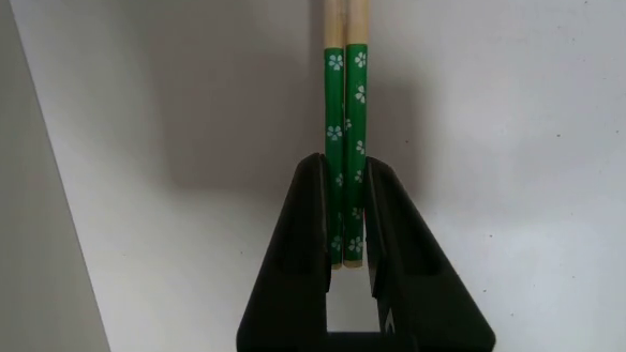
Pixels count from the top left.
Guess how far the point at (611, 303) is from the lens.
5.7 in
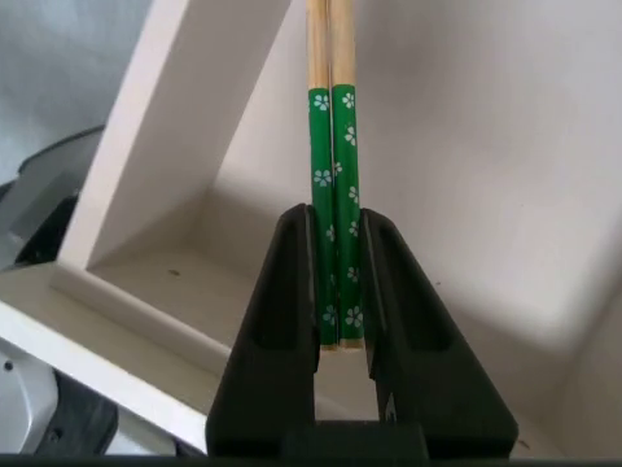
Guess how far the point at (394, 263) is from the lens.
4.4 in
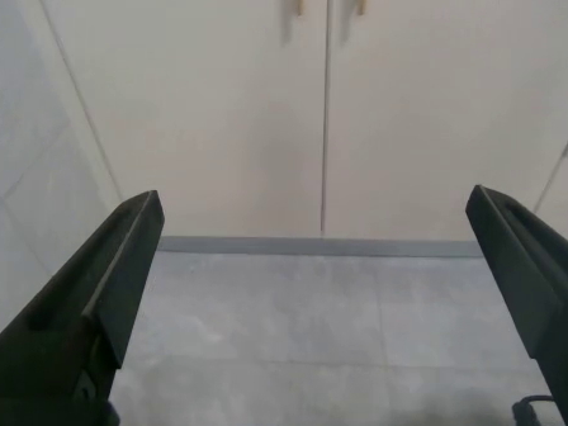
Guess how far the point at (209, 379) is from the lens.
29.7 in
